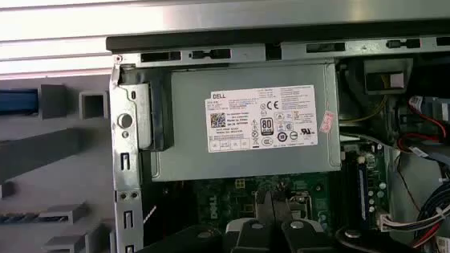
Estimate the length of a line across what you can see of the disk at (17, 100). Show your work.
True span ≈ 2.5 cm
Edge pixels: (17, 89), (17, 115)
Apparent span = 115 - 89 = 26 px
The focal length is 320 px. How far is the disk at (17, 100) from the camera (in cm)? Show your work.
Depth = focal length × true span / apparent span = 320 × 2.5 / 26 = 30.8 cm
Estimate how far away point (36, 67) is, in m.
0.378
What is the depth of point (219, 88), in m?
0.223
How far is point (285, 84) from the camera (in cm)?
22.4
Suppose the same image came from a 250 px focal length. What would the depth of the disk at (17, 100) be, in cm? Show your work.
Depth = focal length × true span / apparent span = 250 × 2.5 / 26 = 24.0 cm
